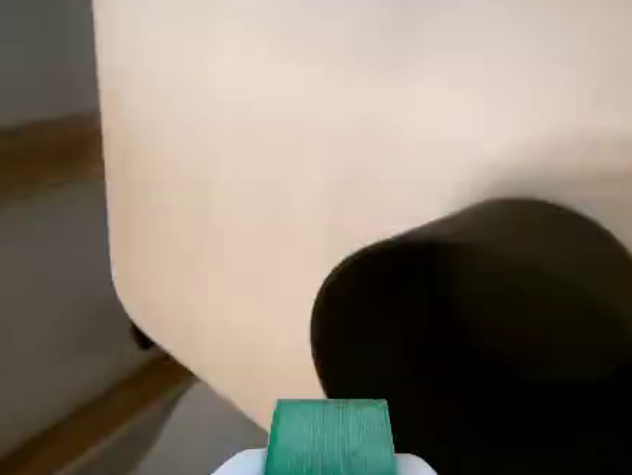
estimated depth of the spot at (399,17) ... 22.2 cm
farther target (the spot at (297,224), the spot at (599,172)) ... the spot at (297,224)
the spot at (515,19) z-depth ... 20.2 cm
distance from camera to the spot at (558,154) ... 21.4 cm
